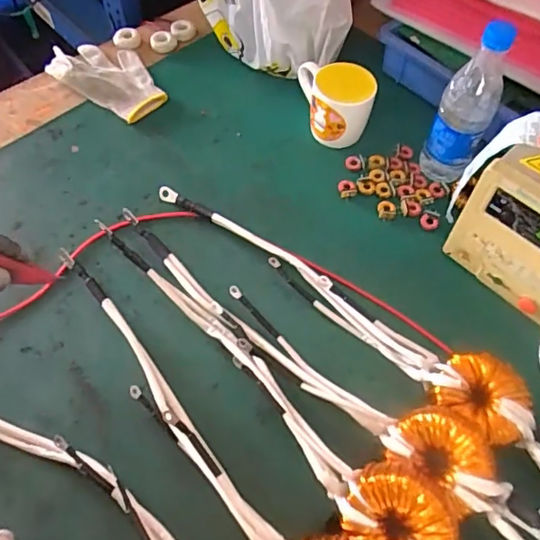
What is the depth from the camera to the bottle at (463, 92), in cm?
66.8
